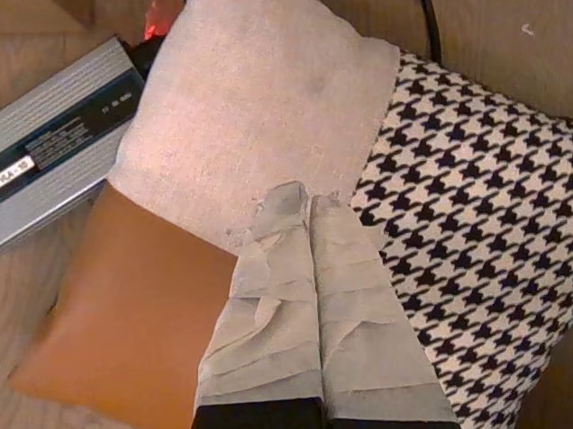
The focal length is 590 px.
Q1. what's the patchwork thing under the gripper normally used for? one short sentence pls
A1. It's a cushion, normally used for leaning or resting on comfortably.

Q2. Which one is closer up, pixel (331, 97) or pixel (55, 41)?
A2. pixel (331, 97)

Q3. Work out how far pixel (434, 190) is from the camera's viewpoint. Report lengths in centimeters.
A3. roughly 44.4 centimetres

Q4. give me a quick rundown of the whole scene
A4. A patchwork cushion lies on a wood-look surface, with plain pale, tan and black-and-white houndstooth sections showing. A silver metal box with a dark label sits beside it on the left, and a black cable is visible near the top. The gripper's two wrapped, pale fingers reach in from the bottom, over the cushion.

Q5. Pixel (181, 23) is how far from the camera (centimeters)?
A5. roughly 44.0 centimetres

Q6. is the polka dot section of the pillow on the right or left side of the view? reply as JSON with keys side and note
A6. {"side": "right", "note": "the pattern there is black-and-white houndstooth, not polka dots"}

